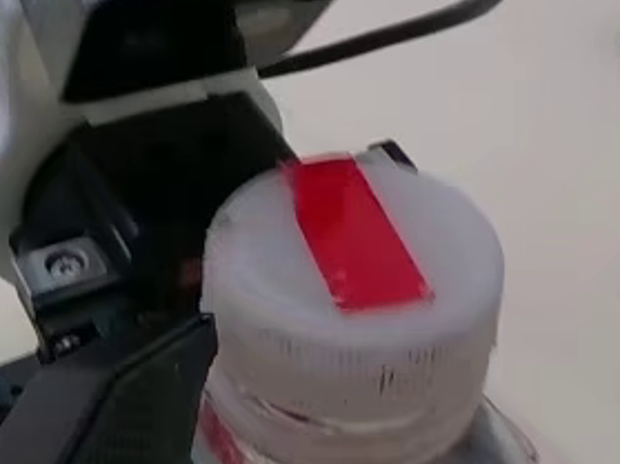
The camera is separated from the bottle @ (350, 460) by 11.5cm.
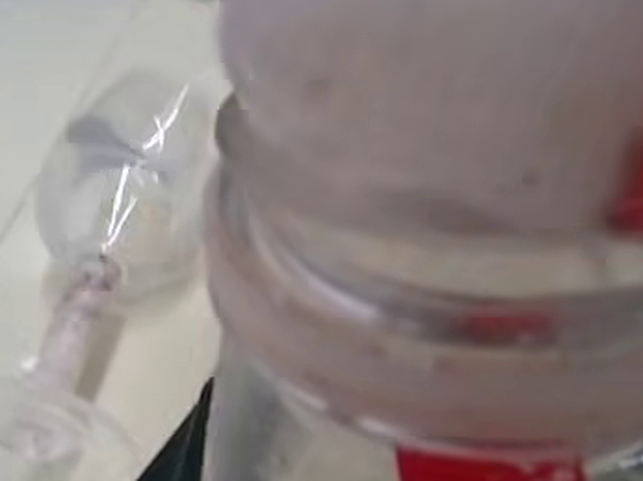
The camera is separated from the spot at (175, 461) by 7.3cm.
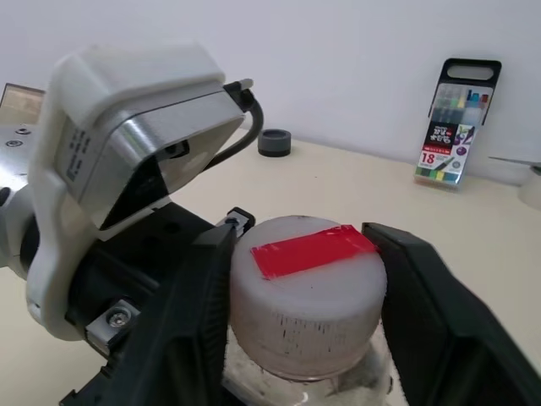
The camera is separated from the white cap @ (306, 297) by 7.5cm.
